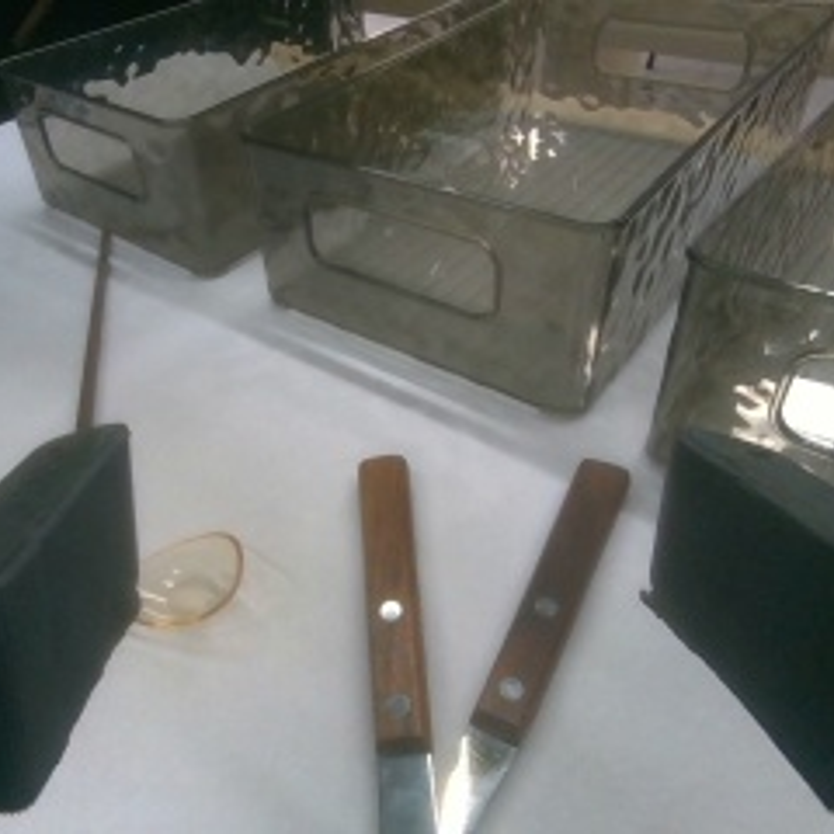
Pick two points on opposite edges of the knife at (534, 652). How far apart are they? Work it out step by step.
Real size ~ 1.4 cm
Opposite edges: (507, 640), (558, 662)
Size in the image = sqrt((558 - 507)**2 + (662 - 640)**2) = 56 px
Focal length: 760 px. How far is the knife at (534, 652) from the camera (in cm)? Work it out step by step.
Depth = focal length * real size / size in the image = 760 * 1.4 / 56 = 19.0 cm
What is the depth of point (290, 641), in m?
0.21
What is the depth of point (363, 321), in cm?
30.6
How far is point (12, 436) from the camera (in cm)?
28.8
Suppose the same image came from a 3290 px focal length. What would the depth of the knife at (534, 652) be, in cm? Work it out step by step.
Depth = focal length * real size / size in the image = 3290 * 1.4 / 56 = 82.2 cm
